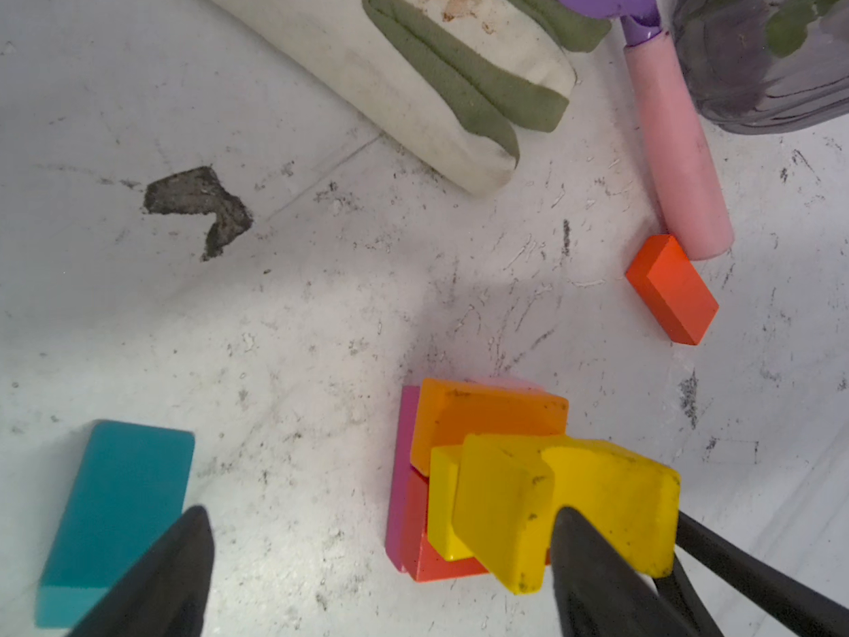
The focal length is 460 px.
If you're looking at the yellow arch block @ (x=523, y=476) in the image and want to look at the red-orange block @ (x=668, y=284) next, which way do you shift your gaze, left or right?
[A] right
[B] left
A
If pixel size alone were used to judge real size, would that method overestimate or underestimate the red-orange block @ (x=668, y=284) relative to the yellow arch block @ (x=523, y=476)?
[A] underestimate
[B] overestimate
A
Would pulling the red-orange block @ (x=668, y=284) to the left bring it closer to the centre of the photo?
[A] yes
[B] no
A
